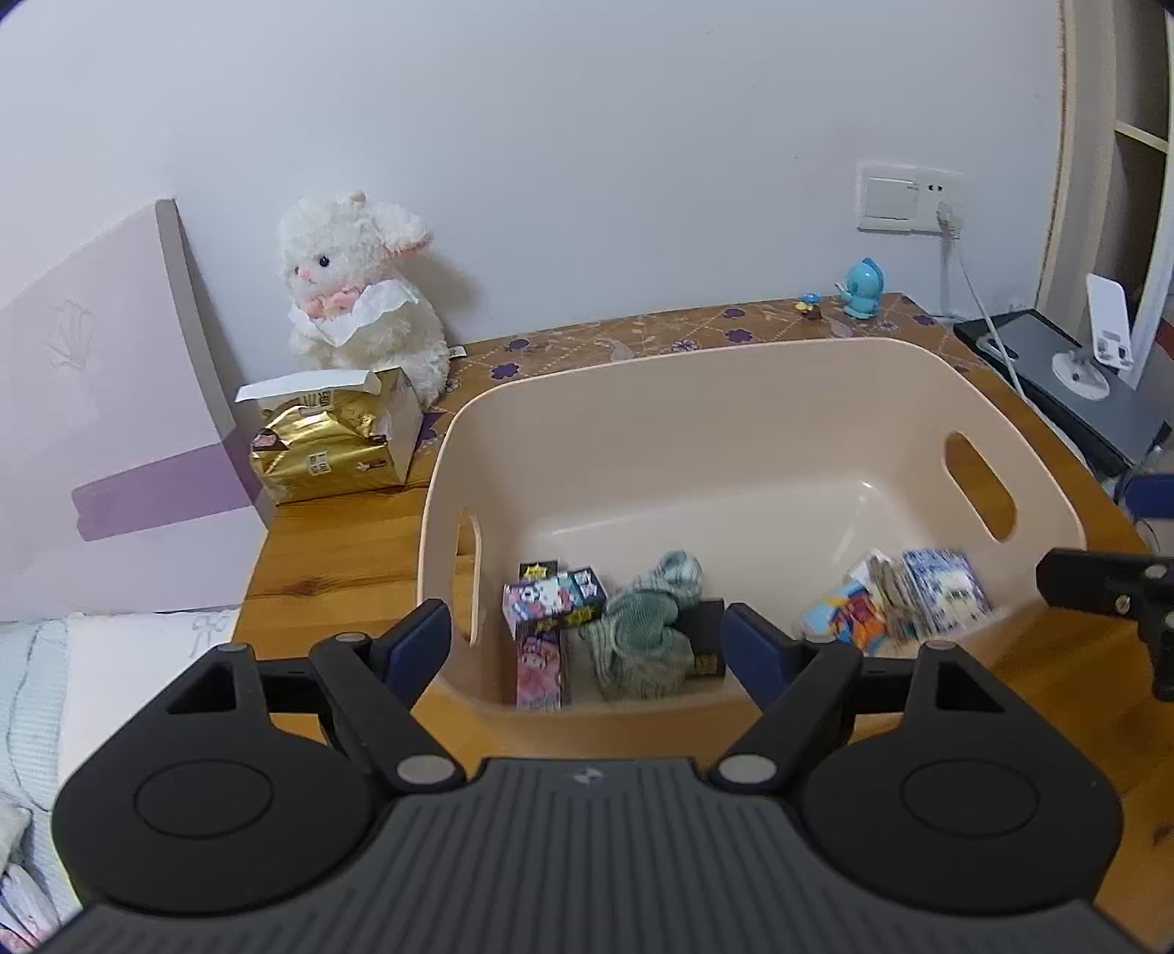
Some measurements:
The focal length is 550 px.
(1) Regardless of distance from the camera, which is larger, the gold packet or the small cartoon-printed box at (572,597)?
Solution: The gold packet.
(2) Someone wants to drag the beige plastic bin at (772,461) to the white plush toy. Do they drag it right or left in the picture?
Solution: Left.
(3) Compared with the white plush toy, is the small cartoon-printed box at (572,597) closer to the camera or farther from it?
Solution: Closer.
